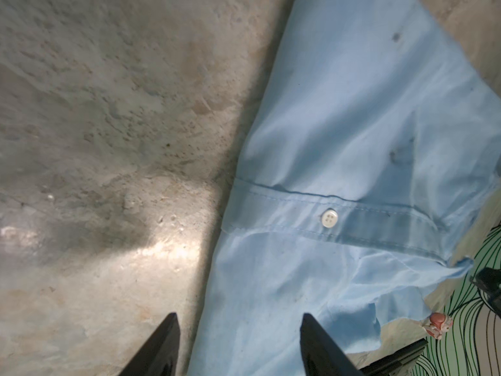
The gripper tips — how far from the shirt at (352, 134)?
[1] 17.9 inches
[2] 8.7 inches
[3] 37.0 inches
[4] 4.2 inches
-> [4] 4.2 inches
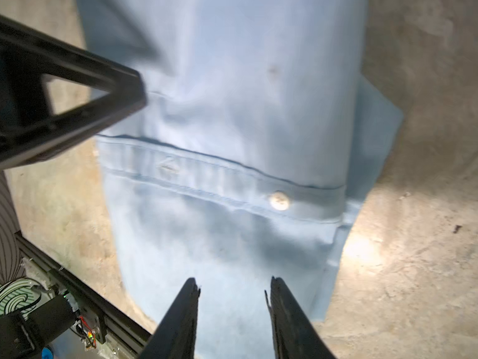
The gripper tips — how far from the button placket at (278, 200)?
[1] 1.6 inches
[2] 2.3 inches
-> [2] 2.3 inches
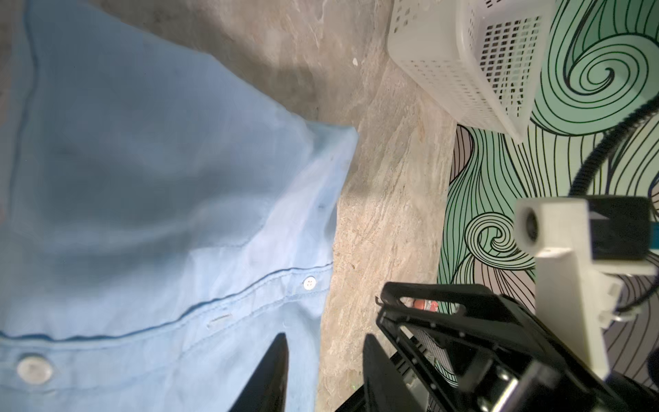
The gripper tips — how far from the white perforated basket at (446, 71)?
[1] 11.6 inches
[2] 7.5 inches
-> [1] 11.6 inches
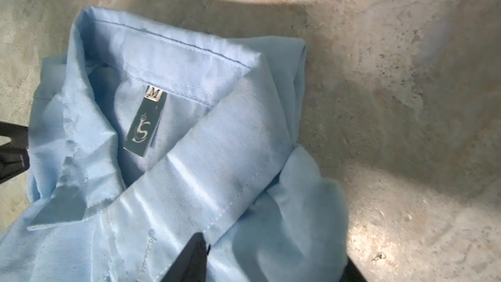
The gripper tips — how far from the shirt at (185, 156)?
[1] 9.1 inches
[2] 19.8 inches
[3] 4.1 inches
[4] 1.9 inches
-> [4] 1.9 inches
